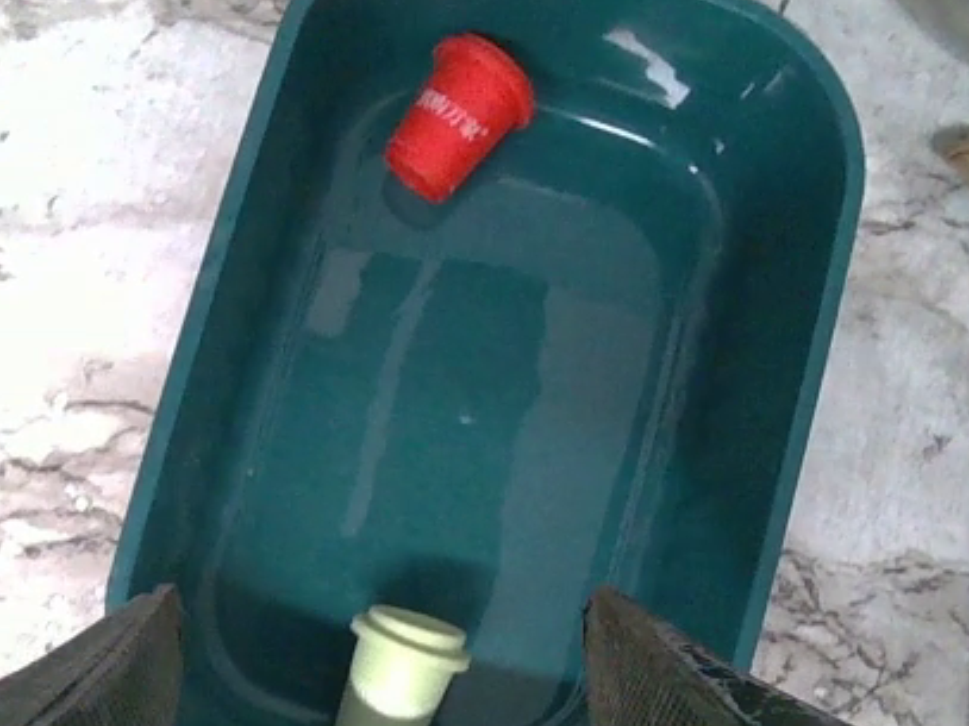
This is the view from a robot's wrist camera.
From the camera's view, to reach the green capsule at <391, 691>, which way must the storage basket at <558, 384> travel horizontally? Left.
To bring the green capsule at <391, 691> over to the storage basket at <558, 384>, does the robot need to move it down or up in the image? Up.
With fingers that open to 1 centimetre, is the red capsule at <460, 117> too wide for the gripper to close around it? Yes.
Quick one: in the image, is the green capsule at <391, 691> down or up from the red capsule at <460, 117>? Down.
